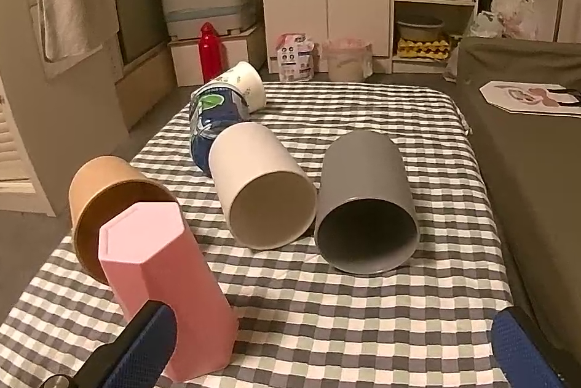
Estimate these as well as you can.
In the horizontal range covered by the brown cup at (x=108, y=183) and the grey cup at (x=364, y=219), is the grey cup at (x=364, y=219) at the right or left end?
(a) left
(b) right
(b) right

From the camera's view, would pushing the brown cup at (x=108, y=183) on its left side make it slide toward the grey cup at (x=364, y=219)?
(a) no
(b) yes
(b) yes

